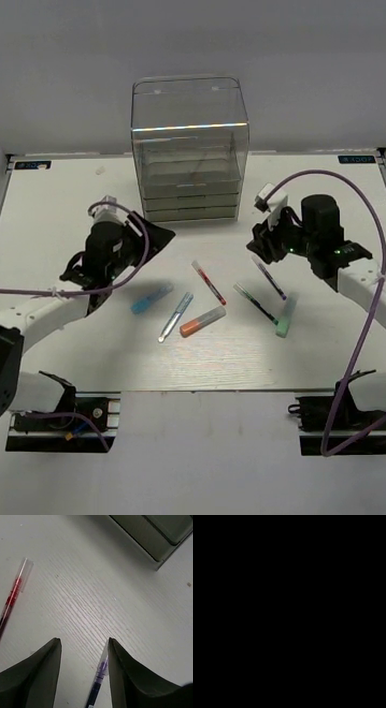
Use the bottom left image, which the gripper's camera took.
How far are the tips of the gripper jaws from the purple pen at x=93, y=698? No need to be exact. Don't use digits.
Answer:
fifteen centimetres
